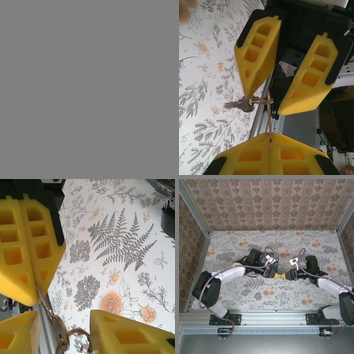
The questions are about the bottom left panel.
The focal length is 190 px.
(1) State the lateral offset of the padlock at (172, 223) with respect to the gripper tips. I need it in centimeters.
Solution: Should be 12.6 cm to the right.
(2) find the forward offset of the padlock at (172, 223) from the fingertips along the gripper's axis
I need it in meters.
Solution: The padlock at (172, 223): 0.136 m.
